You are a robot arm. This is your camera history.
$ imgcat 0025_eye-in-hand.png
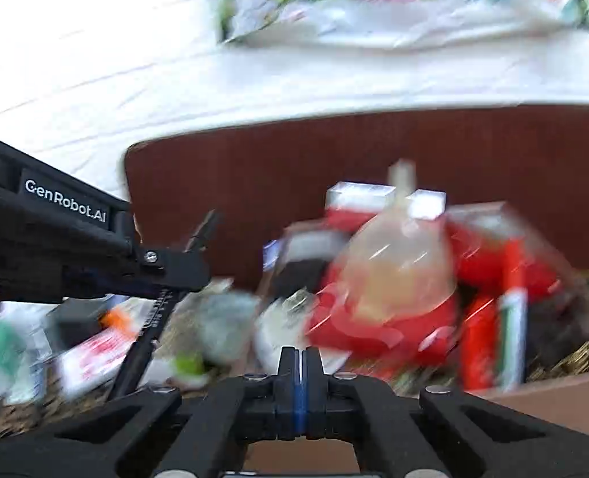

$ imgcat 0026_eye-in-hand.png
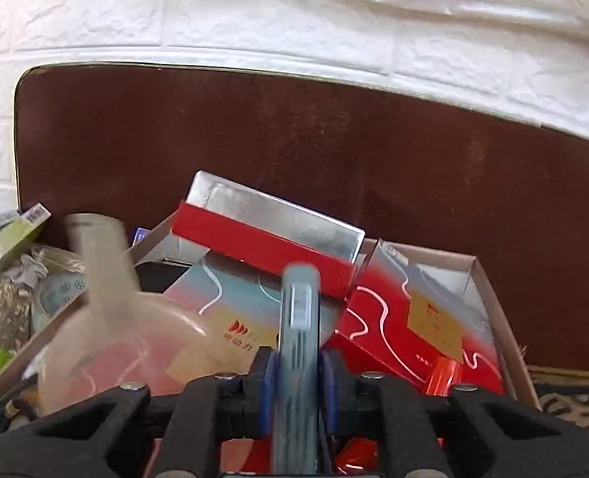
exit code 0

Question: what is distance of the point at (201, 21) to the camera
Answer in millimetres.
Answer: 336

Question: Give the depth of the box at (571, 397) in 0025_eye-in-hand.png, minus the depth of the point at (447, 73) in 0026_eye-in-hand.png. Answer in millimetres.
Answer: -123

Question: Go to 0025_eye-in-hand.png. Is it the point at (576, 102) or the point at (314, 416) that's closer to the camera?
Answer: point at (314, 416)

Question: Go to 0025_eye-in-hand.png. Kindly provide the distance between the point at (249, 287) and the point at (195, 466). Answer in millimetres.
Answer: 496

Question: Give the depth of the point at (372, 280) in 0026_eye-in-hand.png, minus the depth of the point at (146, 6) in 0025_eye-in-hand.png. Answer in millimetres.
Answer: -227

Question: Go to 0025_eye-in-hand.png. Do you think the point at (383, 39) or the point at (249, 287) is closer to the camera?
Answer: point at (383, 39)

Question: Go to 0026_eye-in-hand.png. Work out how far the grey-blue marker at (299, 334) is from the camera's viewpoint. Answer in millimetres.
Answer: 135

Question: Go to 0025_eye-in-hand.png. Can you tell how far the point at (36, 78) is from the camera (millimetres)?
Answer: 497

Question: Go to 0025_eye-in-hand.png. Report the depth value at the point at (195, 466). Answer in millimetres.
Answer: 59

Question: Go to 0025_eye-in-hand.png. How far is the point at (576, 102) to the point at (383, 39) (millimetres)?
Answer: 270

